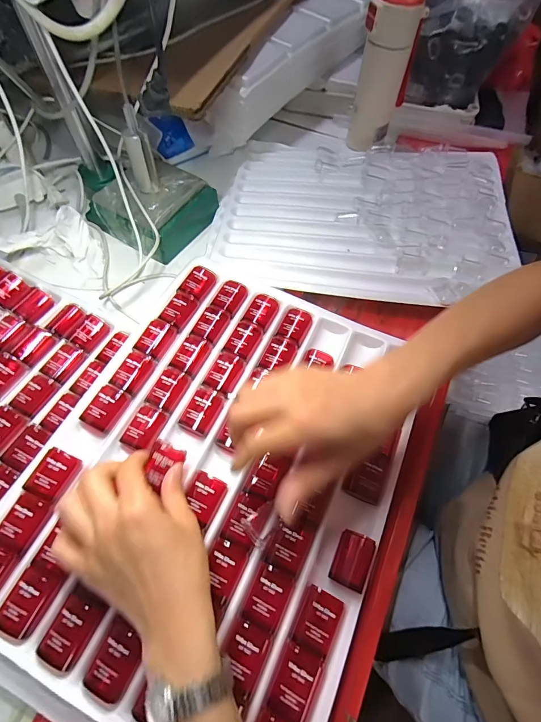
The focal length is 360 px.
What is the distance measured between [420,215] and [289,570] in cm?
45.0

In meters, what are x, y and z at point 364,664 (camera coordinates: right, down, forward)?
(0.077, 0.248, 0.291)

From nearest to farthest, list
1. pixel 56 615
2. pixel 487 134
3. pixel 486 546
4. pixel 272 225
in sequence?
pixel 56 615
pixel 486 546
pixel 272 225
pixel 487 134

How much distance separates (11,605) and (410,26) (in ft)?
2.53

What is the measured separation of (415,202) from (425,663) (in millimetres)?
527

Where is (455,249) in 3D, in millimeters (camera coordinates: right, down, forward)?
(237, -143, 457)

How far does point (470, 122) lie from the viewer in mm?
610

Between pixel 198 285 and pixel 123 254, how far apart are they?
0.17 meters

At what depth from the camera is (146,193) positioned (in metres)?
0.48

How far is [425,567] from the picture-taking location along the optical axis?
380 millimetres

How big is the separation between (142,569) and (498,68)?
918 millimetres

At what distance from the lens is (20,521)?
292mm

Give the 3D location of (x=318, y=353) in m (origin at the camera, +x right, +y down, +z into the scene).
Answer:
(0.051, -0.008, 0.380)

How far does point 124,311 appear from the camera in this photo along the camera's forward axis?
451mm

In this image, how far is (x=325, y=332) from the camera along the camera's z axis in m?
0.41

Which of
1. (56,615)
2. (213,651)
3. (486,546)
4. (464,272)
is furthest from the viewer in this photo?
(464,272)

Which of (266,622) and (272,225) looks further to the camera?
(272,225)

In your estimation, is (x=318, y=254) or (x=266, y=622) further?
(x=318, y=254)

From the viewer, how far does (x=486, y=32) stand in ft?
1.83

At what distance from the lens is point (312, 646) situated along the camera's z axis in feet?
0.86

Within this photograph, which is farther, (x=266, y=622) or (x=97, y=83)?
(x=97, y=83)

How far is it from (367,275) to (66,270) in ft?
1.30

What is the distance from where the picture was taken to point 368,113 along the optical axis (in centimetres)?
59.2
